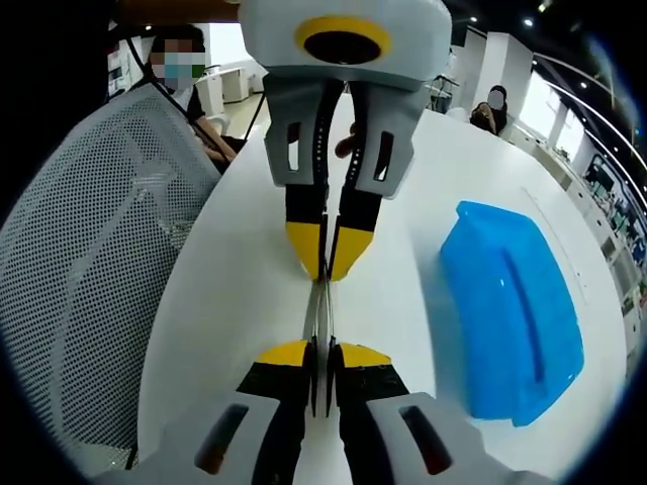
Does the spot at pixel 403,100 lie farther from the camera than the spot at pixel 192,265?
no
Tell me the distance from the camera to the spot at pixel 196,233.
175 mm
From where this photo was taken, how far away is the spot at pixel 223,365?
110 mm
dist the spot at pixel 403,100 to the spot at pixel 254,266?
149 mm
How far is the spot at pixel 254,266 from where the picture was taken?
159 mm
